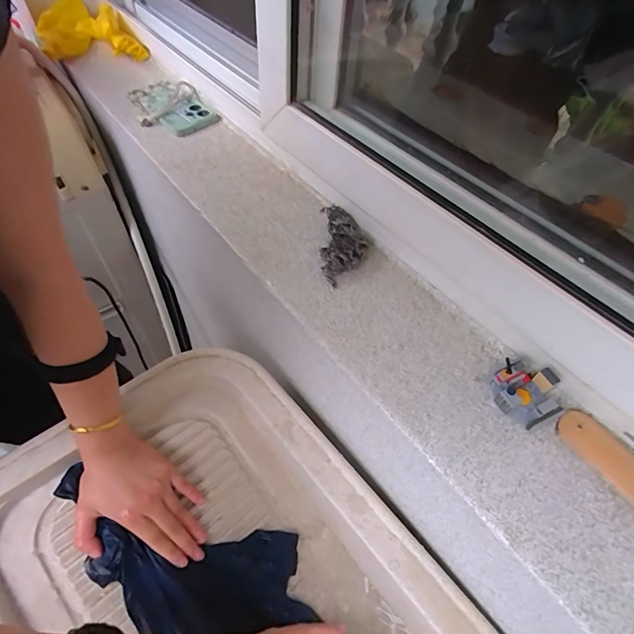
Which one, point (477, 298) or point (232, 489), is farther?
point (232, 489)

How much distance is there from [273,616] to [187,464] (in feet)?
0.641

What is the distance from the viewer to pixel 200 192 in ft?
1.751

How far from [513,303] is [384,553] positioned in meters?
0.285

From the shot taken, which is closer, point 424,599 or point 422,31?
point 424,599

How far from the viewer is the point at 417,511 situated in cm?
41.3

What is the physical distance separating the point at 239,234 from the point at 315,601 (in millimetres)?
444

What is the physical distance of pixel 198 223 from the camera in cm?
53.8

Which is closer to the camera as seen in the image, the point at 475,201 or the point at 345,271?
the point at 475,201

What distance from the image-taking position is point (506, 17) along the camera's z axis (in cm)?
190.2

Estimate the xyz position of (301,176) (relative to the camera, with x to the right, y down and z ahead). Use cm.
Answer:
(-2.0, -19.1, 53.5)

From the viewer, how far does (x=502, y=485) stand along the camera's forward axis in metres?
0.327

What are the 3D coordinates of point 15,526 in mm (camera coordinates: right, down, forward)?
(-334, 232, 437)

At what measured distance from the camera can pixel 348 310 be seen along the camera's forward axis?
1.394 feet

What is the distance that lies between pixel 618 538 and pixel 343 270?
0.335 m

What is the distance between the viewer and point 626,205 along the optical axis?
4.383 feet

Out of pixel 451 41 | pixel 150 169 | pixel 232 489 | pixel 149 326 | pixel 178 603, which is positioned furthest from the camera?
pixel 451 41

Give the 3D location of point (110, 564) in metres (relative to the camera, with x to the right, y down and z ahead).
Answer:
(-0.218, 0.261, 0.417)

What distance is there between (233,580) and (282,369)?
25.3 cm

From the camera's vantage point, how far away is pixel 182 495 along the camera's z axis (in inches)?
18.64

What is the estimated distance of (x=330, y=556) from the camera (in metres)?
0.485

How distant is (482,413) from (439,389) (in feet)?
0.142

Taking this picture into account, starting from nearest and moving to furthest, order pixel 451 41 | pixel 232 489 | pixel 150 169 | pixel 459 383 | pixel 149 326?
pixel 459 383
pixel 232 489
pixel 150 169
pixel 149 326
pixel 451 41
